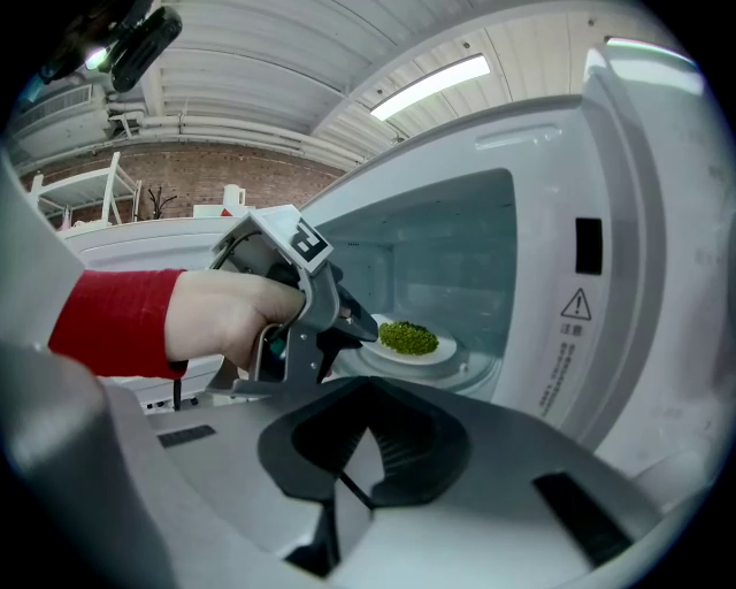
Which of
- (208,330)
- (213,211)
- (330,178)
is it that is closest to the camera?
(208,330)

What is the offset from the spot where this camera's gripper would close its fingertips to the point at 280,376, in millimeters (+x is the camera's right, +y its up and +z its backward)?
(-53, -6, 2)

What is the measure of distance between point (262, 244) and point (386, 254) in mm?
303

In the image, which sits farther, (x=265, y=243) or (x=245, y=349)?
(x=265, y=243)

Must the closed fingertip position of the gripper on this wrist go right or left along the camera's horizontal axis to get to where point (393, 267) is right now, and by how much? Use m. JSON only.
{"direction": "right", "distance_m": 0.069}

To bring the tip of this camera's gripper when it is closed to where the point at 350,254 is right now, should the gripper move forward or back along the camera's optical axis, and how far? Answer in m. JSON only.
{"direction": "forward", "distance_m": 0.232}

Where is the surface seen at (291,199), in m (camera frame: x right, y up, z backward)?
(-0.998, 1.178, -2.003)

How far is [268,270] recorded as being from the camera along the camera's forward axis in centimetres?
14.8

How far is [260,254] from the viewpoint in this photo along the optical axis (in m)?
0.136

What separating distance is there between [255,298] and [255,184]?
238.7cm

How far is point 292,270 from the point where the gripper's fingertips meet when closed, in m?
0.095

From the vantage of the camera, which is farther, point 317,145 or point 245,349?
point 317,145

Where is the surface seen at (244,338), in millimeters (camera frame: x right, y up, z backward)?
(-79, -31, -95)

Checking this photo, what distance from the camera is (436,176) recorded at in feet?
0.242

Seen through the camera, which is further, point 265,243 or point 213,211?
point 213,211

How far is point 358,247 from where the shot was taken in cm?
34.7

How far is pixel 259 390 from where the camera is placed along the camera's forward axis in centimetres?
8.9

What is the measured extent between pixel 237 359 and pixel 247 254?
9.1 cm

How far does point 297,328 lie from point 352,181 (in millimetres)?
114

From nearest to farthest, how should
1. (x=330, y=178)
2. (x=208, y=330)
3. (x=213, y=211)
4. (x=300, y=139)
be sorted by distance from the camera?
1. (x=208, y=330)
2. (x=213, y=211)
3. (x=300, y=139)
4. (x=330, y=178)

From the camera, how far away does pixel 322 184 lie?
2.252 m

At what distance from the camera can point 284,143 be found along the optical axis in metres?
1.592

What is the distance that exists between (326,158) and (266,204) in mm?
1061

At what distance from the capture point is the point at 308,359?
0.392 ft

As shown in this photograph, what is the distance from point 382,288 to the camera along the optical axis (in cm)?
40.1

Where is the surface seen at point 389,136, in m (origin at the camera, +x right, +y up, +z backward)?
(0.299, 2.193, -1.986)

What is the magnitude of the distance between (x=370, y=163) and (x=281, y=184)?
8.049 ft
